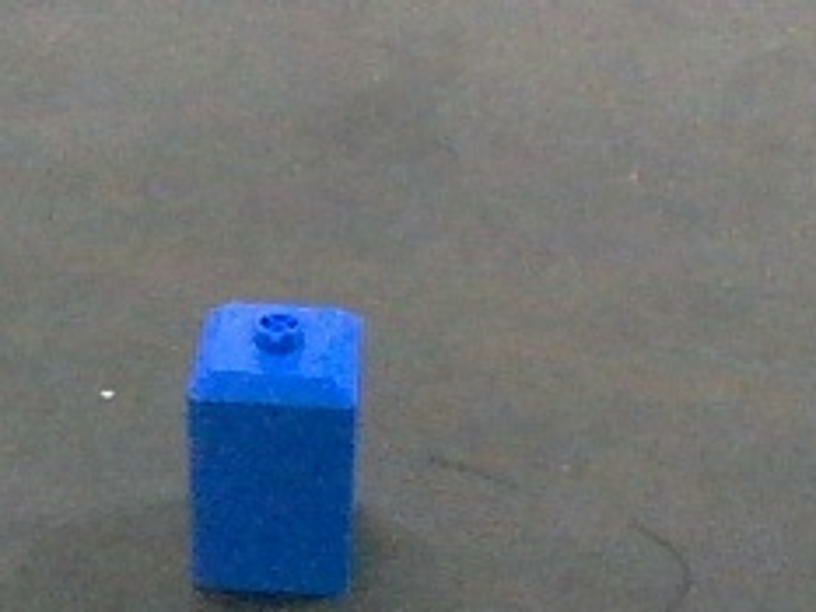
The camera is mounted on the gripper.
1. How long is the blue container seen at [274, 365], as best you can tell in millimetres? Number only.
81
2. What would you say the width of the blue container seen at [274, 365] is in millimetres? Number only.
43
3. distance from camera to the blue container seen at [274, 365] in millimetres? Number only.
372
